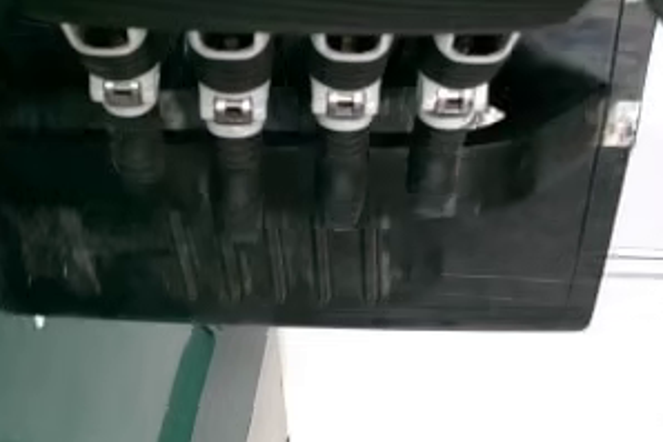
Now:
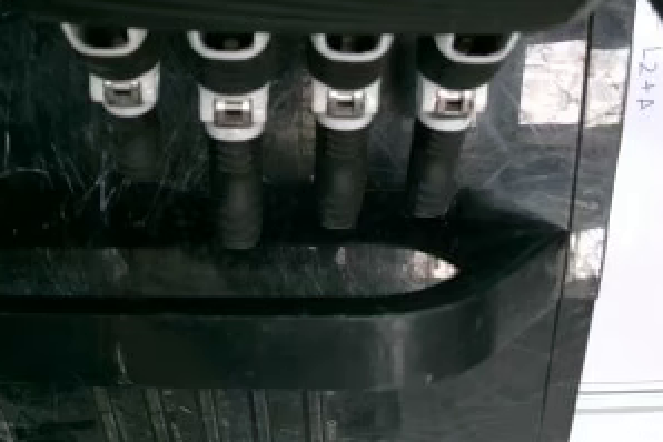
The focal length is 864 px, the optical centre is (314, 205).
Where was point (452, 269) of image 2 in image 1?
[500, 114]
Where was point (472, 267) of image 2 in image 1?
[518, 113]
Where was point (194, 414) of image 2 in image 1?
[261, 244]
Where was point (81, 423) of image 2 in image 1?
[156, 251]
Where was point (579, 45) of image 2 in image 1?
out of view
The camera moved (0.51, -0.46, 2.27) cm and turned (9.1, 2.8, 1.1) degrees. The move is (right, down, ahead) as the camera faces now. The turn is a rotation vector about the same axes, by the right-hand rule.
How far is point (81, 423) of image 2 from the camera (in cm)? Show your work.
Match in image 1: (156, 251)
Lens distortion: too large to triangulate
Depth by eye: about 24.0 cm
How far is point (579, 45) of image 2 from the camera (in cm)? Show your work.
Match in image 1: out of view, so can't triangulate
Depth by eye: about 17.6 cm
